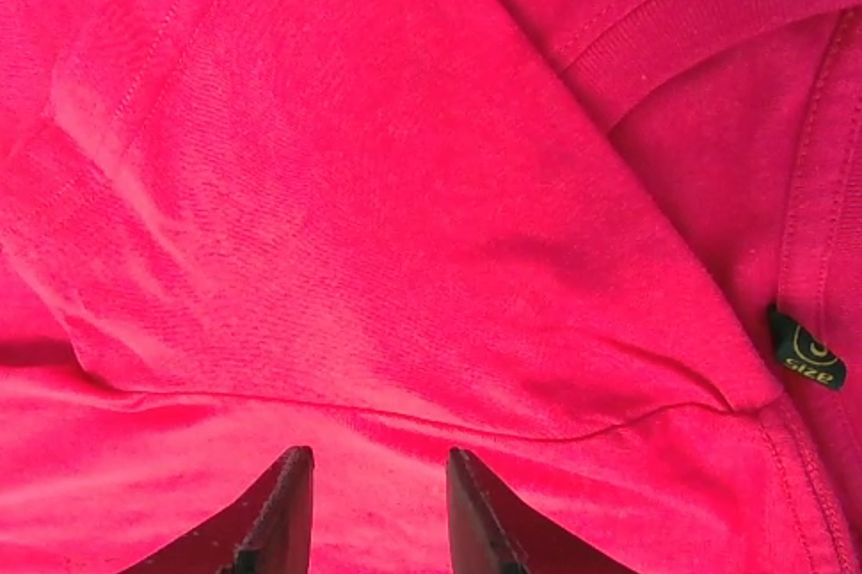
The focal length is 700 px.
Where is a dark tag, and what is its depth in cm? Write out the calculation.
Location: (798, 350)
Endpoints: (769, 326), (839, 386)
Size in the image = √((839 − 769)² + (386 − 326)²) = 92 px
Physical size ≈ 2.1 cm
Distance = focal length × physical size / size in the image = 700 × 2.1 / 92 = 16.0 cm
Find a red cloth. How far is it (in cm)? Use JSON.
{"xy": [175, 212], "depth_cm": 20.3}
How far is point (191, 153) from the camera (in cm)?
19.1
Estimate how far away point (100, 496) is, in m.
0.298
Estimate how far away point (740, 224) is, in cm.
15.5
